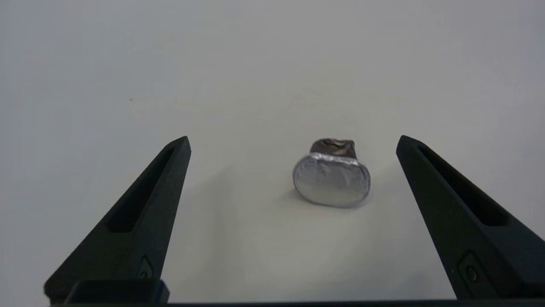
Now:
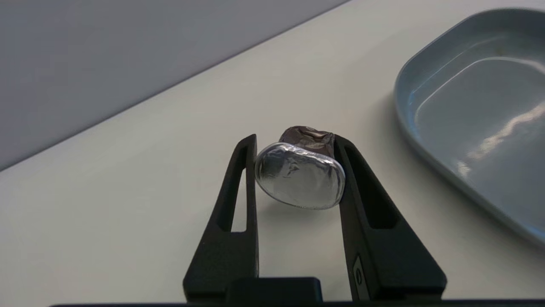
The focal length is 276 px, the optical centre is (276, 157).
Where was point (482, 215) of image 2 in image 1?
out of view
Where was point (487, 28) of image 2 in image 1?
out of view
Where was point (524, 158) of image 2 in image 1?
out of view
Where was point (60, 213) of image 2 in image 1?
out of view
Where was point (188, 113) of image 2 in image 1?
out of view
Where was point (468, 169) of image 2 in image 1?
out of view
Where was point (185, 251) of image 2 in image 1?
out of view
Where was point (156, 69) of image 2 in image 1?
out of view
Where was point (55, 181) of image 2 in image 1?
out of view
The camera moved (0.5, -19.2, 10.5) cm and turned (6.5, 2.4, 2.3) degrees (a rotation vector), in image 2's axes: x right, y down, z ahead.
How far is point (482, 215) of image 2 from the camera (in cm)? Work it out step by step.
In image 1: out of view, so can't triangulate
Depth by eye ≈ 14.2 cm
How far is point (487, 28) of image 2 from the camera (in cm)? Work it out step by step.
In image 1: out of view, so can't triangulate
Depth by eye ≈ 18.2 cm
